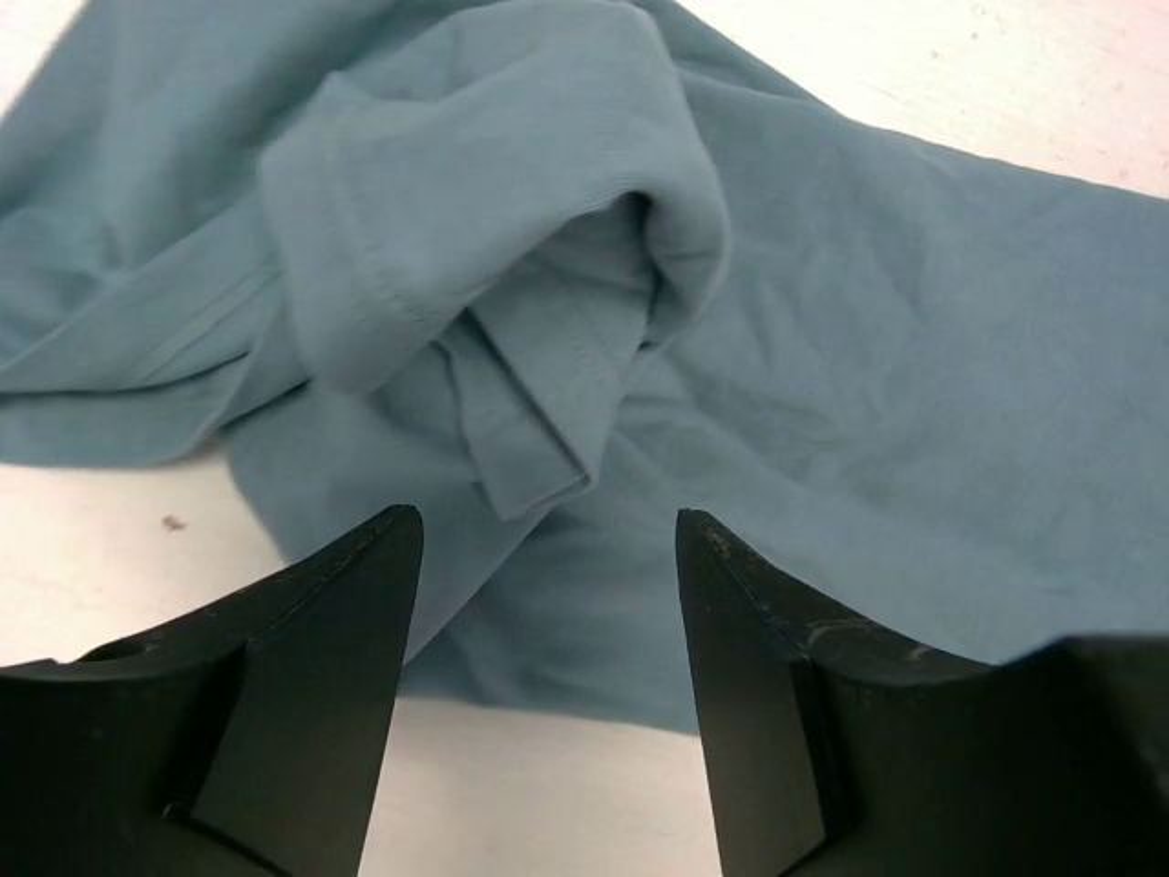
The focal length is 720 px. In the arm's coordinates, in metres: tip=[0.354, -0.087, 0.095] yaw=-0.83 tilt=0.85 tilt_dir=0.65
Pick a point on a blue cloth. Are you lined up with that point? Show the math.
Blue cloth: at (537, 273)
Spot straight below the gripper: (534, 500)
Offset right in the image ≈ 0.000 m
Offset up in the image ≈ 0.057 m
Image right, in the arm's axes = (cos(yaw), sin(yaw)) = (cos(-0.83), sin(-0.83)) = (0.675, -0.738)
Image up, in the arm's axes = (-sin(yaw), cos(yaw)) = (0.738, 0.675)
Move = offset right × image right + offset up × image up = 0.000 × (0.675, -0.738) + 0.057 × (0.738, 0.675) = (0.042, 0.038) m
New position = tip + move = (0.354, -0.087) + (0.042, 0.038) = (0.396, -0.049) m
Distance to move = √(0.042² + 0.038²) = 0.057 m
Lined up (within 0.02 m)? 0.057 ≥ 0.02, so no
